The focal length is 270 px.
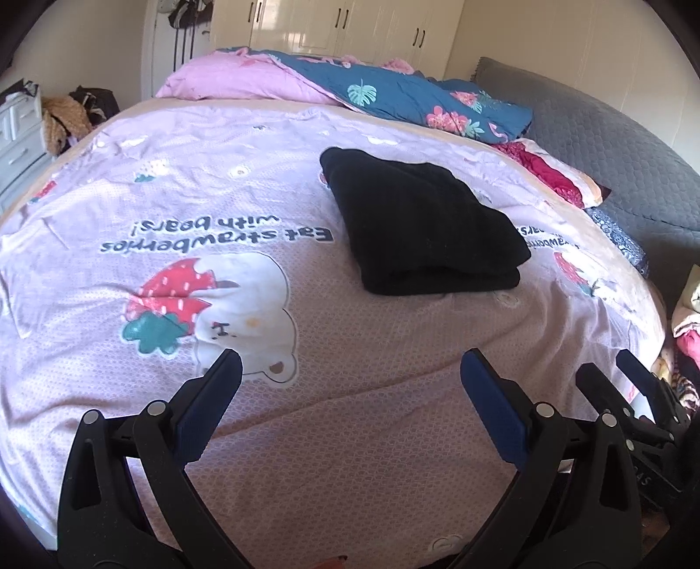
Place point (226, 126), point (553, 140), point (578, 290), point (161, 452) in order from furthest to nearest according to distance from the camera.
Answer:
point (553, 140), point (226, 126), point (578, 290), point (161, 452)

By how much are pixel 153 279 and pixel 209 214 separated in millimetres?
112

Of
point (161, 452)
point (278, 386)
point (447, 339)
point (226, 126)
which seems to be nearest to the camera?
point (161, 452)

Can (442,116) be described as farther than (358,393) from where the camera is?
Yes

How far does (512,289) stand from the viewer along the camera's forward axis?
276mm

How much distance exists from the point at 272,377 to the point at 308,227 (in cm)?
18.2

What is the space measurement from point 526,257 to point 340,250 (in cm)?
20.9

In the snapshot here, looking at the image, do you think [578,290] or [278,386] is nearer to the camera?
[278,386]

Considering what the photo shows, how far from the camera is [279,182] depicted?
0.357 metres

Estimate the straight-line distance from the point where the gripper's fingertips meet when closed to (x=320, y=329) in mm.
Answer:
72

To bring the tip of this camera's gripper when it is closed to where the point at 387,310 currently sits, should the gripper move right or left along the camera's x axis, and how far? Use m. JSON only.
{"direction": "right", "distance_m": 0.033}

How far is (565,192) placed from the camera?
2.536 feet

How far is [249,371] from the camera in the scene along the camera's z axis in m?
0.161

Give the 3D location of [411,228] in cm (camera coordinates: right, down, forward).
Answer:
(5.6, -4.6, 23.7)

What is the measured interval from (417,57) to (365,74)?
194.9 centimetres

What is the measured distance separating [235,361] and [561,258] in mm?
537

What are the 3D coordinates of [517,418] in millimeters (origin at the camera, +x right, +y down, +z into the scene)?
(50, 41, 61)

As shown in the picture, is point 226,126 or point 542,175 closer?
point 226,126

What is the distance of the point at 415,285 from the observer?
0.787ft

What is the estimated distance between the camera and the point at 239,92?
841 millimetres

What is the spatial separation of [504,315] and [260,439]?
24.2cm

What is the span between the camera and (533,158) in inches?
36.74

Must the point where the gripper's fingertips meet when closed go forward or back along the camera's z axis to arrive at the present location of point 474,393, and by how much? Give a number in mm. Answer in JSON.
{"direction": "back", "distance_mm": 37}

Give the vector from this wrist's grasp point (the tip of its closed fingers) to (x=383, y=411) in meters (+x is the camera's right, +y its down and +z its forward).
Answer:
(0.022, 0.050, 0.027)

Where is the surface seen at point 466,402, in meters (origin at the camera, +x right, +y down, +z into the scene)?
(0.084, 0.088, 0.167)

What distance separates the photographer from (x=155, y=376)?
0.457 ft

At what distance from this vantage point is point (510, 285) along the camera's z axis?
10.66 inches
